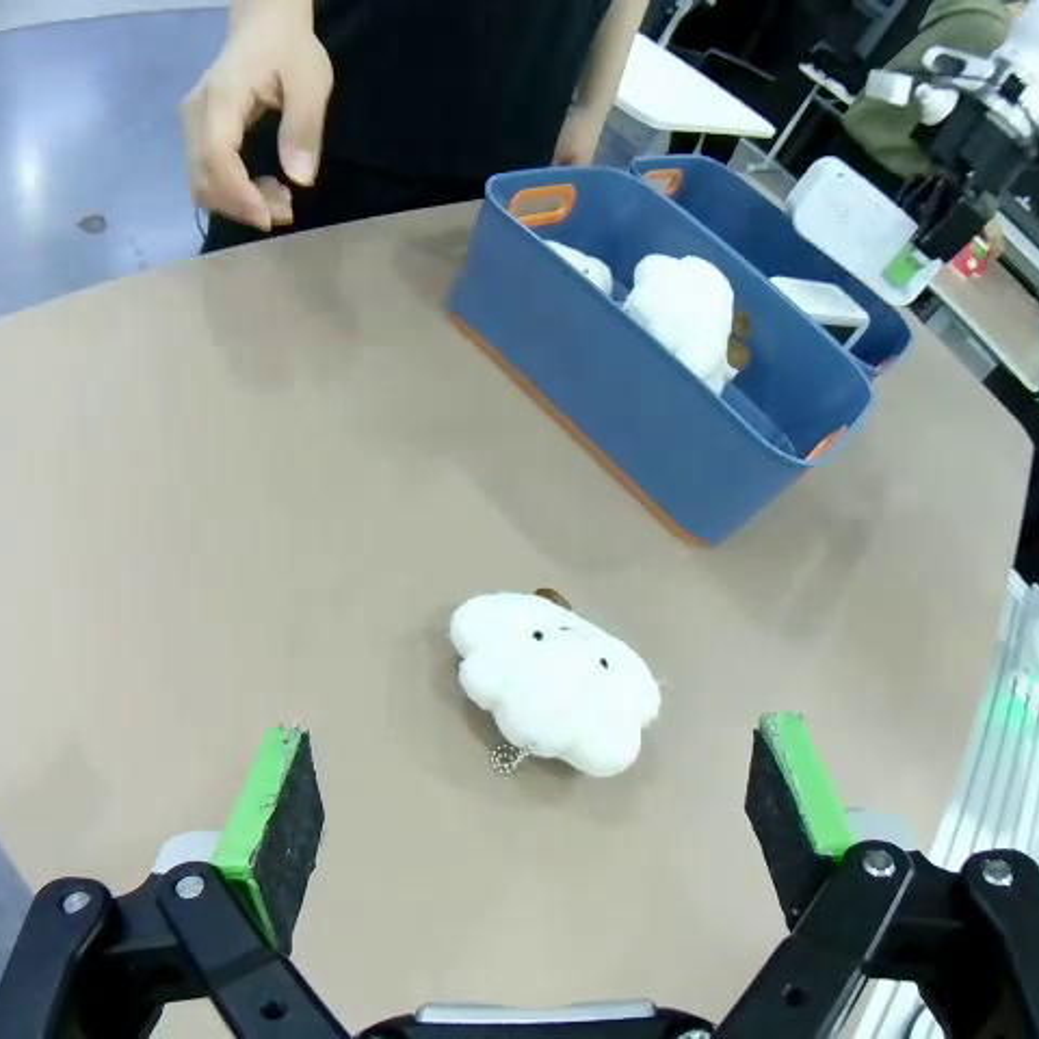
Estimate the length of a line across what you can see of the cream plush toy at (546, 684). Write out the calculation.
True size ≈ 9.2 cm
Edges: (459, 684), (659, 684)
Size in pixels = 659 − 459 = 200 px
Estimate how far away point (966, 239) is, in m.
0.545
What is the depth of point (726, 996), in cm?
31.4
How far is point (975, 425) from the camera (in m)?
0.880
